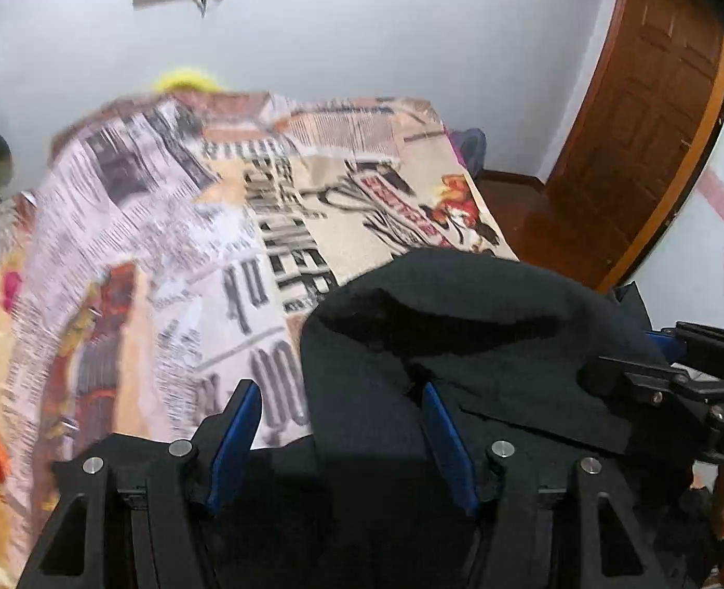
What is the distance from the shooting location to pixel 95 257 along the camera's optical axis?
26.1 centimetres

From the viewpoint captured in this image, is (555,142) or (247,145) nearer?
(247,145)

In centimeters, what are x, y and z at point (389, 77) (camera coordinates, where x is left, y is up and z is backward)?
(-13.0, 92.3, -113.1)

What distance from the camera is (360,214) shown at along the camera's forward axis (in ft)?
1.17

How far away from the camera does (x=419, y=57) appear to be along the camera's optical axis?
1.08 meters

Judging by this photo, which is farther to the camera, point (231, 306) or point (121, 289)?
point (121, 289)

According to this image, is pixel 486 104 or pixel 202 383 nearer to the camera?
pixel 202 383

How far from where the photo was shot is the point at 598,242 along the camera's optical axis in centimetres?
158.1

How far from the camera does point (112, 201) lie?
0.963 feet

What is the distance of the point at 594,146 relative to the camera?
1408mm

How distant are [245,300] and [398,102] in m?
0.57

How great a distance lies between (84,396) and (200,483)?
264 millimetres

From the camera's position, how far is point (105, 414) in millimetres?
201

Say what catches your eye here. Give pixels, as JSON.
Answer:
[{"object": "large black garment", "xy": [451, 328]}, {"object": "wooden door", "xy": [642, 125]}]

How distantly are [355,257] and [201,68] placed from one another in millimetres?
1131

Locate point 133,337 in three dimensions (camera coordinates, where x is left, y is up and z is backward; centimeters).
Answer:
(21.2, -3.9, -23.9)

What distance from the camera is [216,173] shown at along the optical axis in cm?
38.0

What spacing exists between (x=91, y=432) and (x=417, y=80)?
153.9 cm
